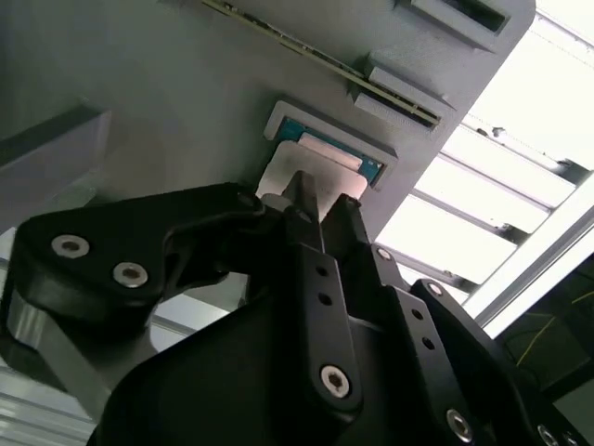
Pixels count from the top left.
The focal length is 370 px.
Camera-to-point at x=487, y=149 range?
170 millimeters.
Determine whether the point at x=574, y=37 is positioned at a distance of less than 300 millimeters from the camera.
Yes.
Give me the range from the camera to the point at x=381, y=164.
159 millimeters.
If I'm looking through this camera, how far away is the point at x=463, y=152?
172 millimeters.
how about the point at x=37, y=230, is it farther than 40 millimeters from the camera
Yes.
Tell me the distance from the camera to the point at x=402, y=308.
91 millimeters.
